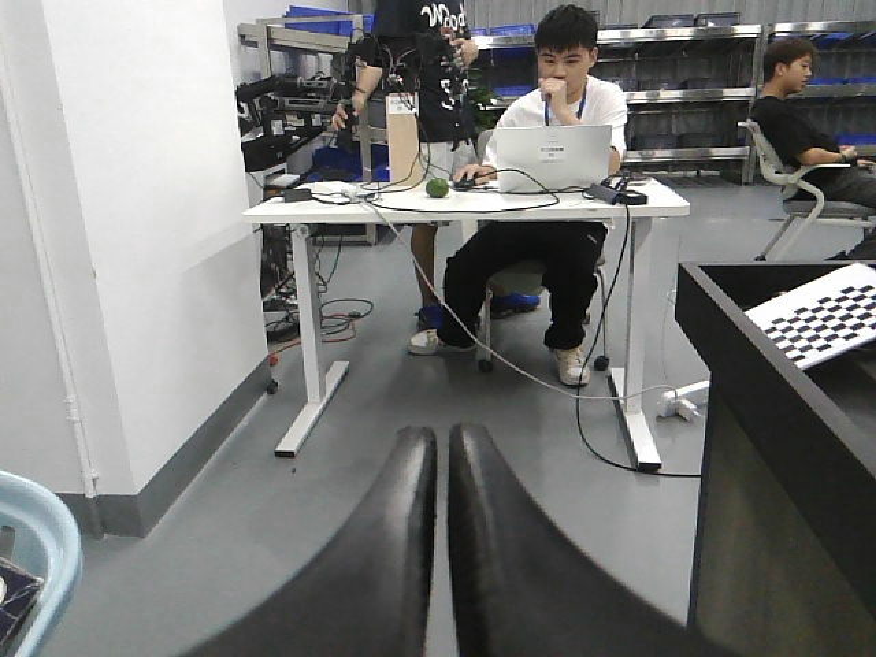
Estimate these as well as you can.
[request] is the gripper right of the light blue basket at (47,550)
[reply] Yes
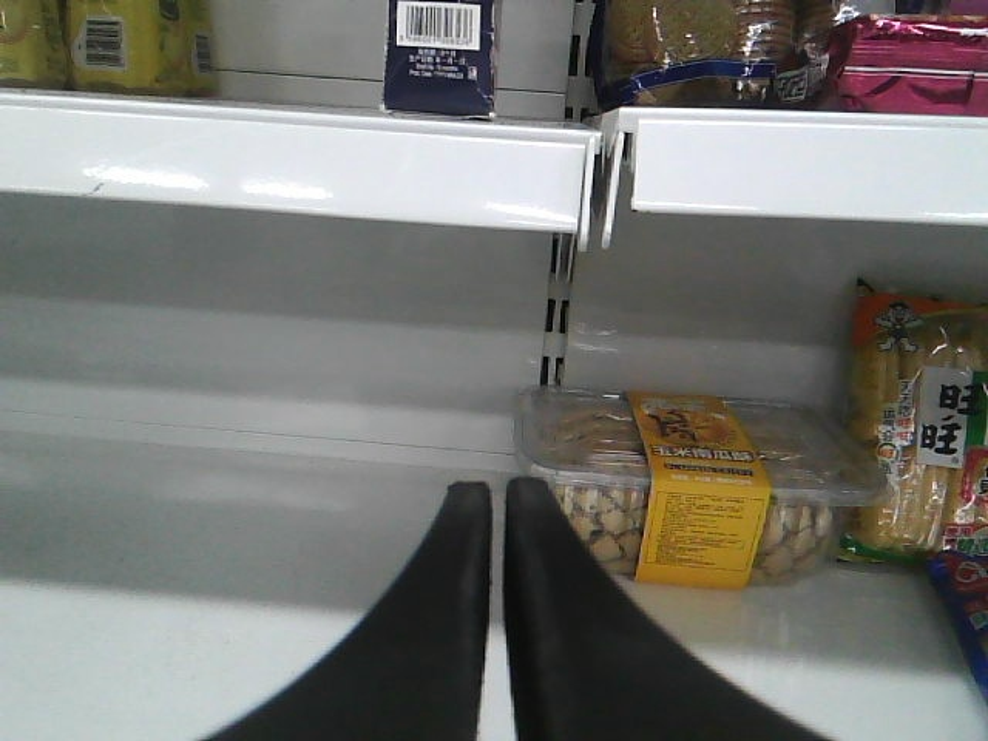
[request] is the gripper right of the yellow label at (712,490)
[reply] No
